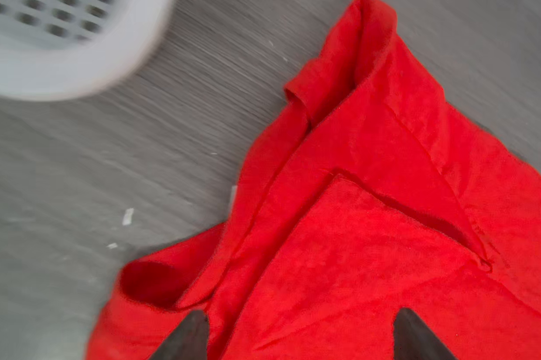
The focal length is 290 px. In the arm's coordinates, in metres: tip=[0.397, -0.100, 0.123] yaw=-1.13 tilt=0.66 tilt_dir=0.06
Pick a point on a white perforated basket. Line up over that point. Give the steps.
White perforated basket: at (21, 3)
Going straight down, the gripper lands at: (251, 267)
Gap right in the picture: about -0.136 m
Gap up in the picture: about 0.147 m
Picture right, in the arm's axes = (cos(yaw), sin(yaw)) = (cos(-1.13), sin(-1.13)) = (0.427, -0.904)
Picture up, in the arm's axes = (-sin(yaw), cos(yaw)) = (0.904, 0.427)
Move = gap right * picture right + gap up * picture up = -0.136 * (0.427, -0.904) + 0.147 * (0.904, 0.427) = (0.075, 0.186) m
Target = tip + move = (0.397, -0.100) + (0.075, 0.186) = (0.472, 0.086) m
Distance to move = sqrt(0.075^2 + 0.186^2) = 0.201 m
Lined up already (within 0.02 m)? 0.201 >= 0.02, so no
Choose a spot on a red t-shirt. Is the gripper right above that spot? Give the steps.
Red t-shirt: at (390, 210)
Going straight down, the gripper lands at: (251, 267)
Gap right in the picture: about 0.103 m
Gap up in the picture: about 0.033 m
Picture right, in the arm's axes = (cos(yaw), sin(yaw)) = (cos(-1.13), sin(-1.13)) = (0.427, -0.904)
Picture up, in the arm's axes = (-sin(yaw), cos(yaw)) = (0.904, 0.427)
Move = gap right * picture right + gap up * picture up = 0.103 * (0.427, -0.904) + 0.033 * (0.904, 0.427) = (0.074, -0.079) m
Target = tip + move = (0.397, -0.100) + (0.074, -0.079) = (0.471, -0.179) m
Distance to move = sqrt(0.074^2 + (-0.079)^2) = 0.108 m
Lined up (within 0.02 m)? 0.108 >= 0.02, so no
